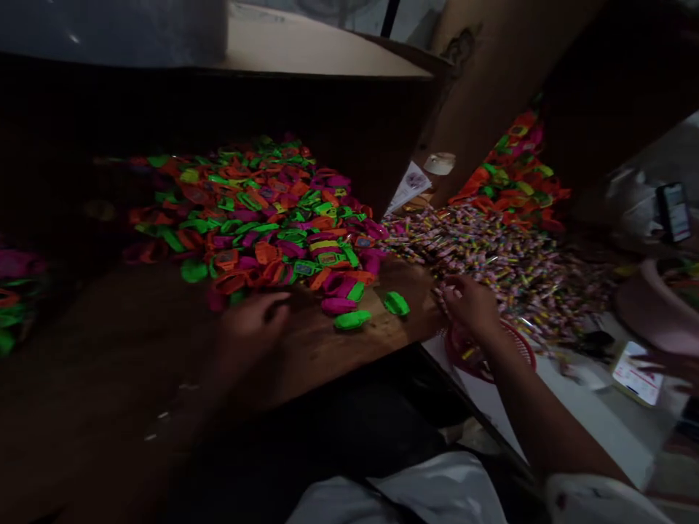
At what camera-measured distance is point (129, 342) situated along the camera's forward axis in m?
0.321

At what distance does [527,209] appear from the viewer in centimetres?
66.9

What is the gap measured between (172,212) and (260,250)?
22.0 centimetres

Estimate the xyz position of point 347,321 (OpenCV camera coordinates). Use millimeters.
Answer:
(-4, 130, 374)

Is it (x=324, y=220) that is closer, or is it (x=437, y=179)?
(x=324, y=220)

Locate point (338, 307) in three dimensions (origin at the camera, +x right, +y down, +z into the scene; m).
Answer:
(-0.019, 0.104, 0.394)

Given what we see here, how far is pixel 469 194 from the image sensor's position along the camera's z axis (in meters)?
0.610

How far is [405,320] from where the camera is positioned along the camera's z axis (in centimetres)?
41.3

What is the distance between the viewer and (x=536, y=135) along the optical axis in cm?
74.5

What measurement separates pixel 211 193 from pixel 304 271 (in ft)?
0.986

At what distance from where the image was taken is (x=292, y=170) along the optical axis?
1.813 feet

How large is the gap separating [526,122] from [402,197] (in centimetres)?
55.8

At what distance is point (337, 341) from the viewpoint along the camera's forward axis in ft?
1.199

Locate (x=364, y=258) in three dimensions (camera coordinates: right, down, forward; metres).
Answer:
(0.032, -0.008, 0.502)

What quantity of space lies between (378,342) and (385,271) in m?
0.193

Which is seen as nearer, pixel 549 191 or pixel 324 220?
pixel 324 220

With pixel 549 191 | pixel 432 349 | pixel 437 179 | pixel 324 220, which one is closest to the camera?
pixel 432 349

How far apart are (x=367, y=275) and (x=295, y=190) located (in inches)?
12.47

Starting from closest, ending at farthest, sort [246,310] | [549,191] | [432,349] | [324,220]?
[246,310] < [432,349] < [324,220] < [549,191]

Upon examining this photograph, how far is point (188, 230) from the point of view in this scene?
0.435 metres

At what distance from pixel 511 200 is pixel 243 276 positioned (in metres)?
0.678

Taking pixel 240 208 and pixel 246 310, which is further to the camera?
pixel 240 208

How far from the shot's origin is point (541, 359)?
42.5cm
